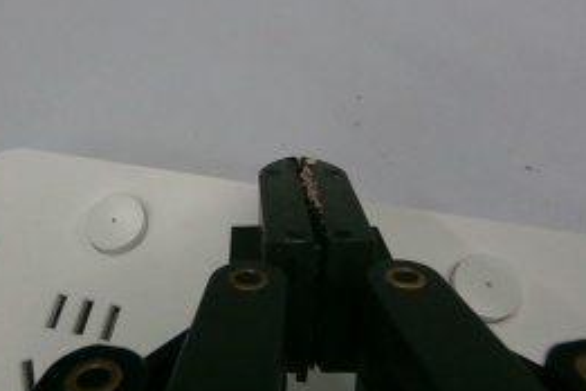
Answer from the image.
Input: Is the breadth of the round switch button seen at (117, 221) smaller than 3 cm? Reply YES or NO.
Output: YES.
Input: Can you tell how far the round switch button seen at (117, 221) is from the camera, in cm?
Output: 11.4
